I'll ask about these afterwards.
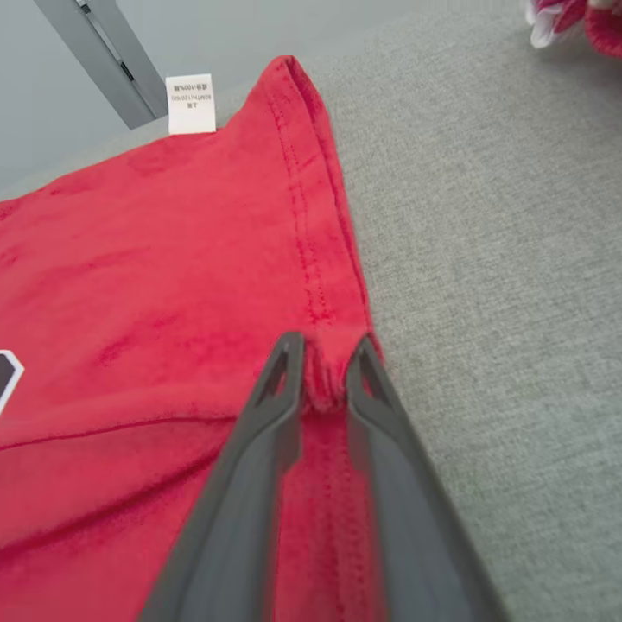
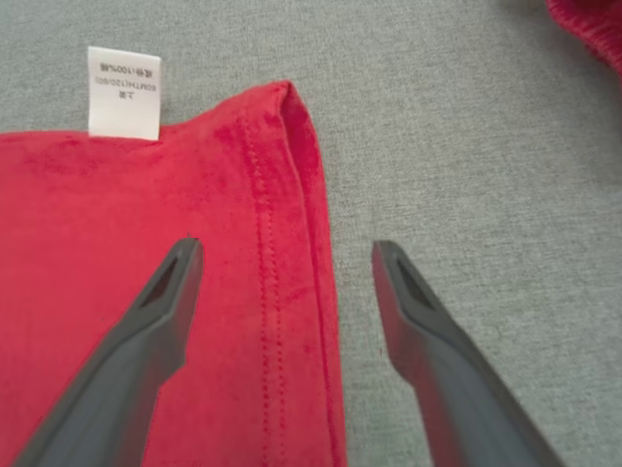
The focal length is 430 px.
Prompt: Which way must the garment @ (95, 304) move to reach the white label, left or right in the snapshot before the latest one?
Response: Right

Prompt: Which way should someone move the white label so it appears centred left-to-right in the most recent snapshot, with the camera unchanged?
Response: Right

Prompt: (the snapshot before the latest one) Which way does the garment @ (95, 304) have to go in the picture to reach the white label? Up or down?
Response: Up

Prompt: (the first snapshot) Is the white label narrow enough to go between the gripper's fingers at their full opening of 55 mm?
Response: Yes

